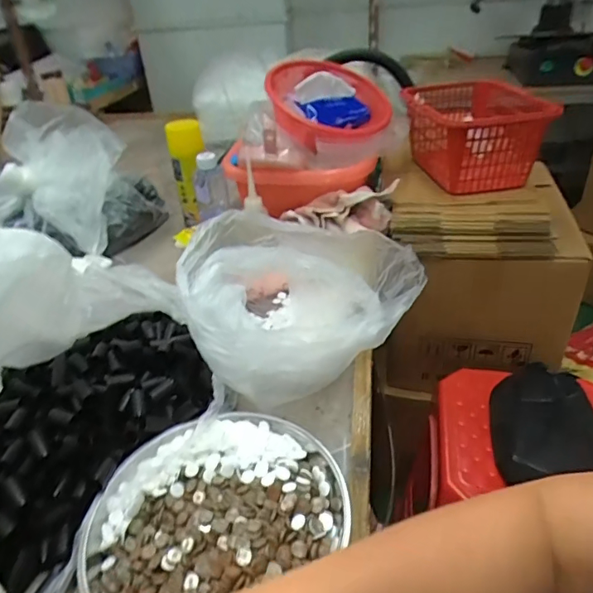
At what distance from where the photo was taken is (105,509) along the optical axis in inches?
17.66

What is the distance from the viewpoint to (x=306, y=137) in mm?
809

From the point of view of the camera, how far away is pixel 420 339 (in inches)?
35.69

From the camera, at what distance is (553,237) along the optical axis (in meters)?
0.758

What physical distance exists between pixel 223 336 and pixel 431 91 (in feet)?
2.154

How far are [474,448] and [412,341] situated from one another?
0.245 m

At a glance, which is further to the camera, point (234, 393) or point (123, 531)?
point (234, 393)

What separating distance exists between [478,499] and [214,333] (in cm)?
29.5

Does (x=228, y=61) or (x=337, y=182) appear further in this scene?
(x=228, y=61)

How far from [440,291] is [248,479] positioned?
0.511 m

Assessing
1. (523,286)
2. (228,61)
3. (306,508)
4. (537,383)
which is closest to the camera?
(306,508)

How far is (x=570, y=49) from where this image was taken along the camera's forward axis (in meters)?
1.481

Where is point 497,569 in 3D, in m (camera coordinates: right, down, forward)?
(0.119, 0.162, 0.290)

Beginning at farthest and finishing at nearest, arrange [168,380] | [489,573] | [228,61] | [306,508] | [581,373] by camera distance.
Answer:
[581,373] > [228,61] > [168,380] > [306,508] > [489,573]

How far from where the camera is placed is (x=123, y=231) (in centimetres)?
87.7

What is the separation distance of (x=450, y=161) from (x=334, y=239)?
327mm

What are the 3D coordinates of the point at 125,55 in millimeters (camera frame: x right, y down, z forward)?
(-748, -1055, 2136)

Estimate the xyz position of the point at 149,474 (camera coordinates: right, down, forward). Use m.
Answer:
(-0.142, 0.171, 0.471)

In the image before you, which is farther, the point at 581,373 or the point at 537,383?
the point at 581,373

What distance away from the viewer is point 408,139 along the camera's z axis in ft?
2.981

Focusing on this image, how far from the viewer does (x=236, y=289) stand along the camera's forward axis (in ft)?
1.932

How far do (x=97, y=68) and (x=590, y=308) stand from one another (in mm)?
2189

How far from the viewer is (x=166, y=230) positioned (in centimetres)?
98.4
